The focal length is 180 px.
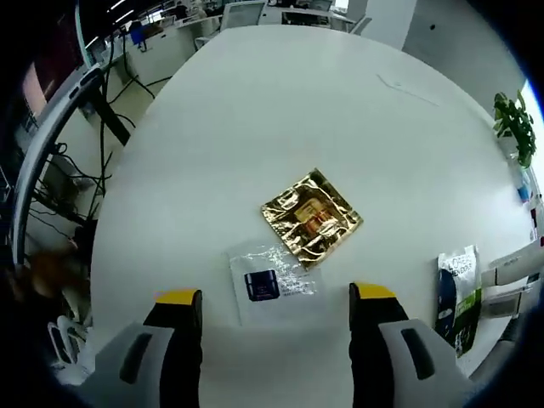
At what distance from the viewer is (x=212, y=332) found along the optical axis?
109 millimetres

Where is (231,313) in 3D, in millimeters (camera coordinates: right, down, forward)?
(-34, 84, 117)

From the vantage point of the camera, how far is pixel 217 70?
0.264 m

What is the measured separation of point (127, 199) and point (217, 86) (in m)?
0.215

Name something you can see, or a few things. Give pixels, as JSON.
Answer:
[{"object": "clear sachet", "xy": [270, 285]}]

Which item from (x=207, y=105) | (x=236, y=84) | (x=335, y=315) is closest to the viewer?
(x=335, y=315)

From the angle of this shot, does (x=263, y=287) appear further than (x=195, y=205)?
No

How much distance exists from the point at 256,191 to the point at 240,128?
0.084 meters

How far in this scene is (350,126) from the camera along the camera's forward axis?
19.0cm

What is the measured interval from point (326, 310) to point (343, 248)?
0.052 meters

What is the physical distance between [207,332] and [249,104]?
255mm

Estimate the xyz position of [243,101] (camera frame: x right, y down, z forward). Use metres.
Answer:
(-0.043, -0.137, 0.211)

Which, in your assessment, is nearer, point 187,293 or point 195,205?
point 187,293

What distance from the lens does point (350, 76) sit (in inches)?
9.88

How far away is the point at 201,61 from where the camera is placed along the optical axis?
0.301 m

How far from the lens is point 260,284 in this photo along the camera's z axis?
125 mm

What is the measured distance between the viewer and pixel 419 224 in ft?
0.453

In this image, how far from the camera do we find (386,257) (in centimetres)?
12.9
